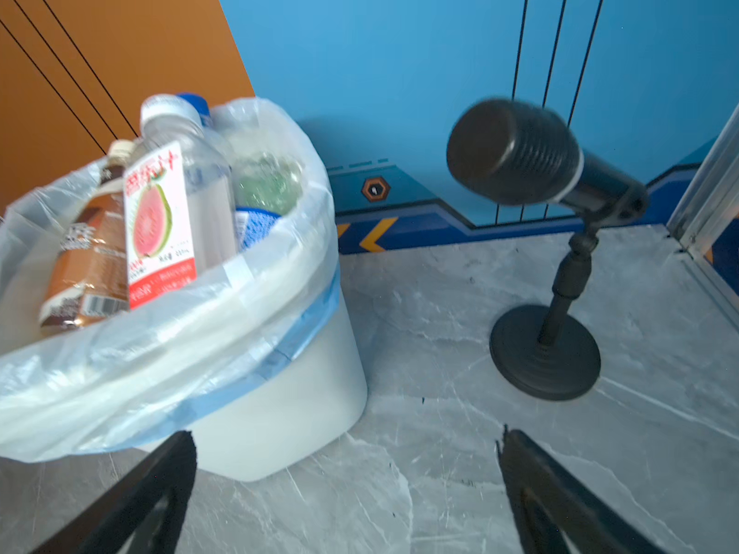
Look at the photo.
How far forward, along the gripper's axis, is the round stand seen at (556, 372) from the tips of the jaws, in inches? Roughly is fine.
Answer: 8 inches
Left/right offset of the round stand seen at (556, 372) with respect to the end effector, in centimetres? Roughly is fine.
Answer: right by 24 centimetres
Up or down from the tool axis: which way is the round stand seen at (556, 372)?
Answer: down
